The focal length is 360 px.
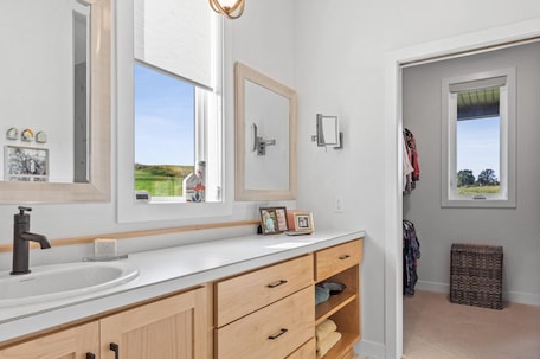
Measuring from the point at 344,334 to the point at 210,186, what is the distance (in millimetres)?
1423

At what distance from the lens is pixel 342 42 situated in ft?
8.89

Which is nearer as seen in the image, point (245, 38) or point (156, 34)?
point (156, 34)

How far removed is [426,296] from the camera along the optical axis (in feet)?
12.6

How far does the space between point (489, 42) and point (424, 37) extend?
0.40 metres

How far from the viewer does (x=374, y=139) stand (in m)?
2.54

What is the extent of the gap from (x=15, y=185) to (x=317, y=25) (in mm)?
2341

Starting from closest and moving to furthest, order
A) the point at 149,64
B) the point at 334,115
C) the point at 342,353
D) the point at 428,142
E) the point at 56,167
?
1. the point at 56,167
2. the point at 149,64
3. the point at 342,353
4. the point at 334,115
5. the point at 428,142

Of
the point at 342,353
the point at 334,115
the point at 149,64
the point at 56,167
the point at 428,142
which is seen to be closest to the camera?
the point at 56,167

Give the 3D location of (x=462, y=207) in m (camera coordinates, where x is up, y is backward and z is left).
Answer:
(-0.32, -3.89, -2.16)

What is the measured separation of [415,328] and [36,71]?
10.1ft

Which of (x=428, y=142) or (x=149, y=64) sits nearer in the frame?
(x=149, y=64)

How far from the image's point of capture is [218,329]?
1.32m

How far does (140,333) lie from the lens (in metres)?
1.07

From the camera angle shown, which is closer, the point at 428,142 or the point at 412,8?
the point at 412,8

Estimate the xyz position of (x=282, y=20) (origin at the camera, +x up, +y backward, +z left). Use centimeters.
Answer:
(124, -282, -10)

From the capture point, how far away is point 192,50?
2109 millimetres

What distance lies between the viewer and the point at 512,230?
359cm

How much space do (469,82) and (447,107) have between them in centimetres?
34

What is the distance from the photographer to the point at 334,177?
8.89 ft

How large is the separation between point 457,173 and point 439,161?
0.80 feet

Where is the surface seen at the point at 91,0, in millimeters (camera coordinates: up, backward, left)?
(753, -1569, 747)

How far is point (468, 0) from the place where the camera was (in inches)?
88.3
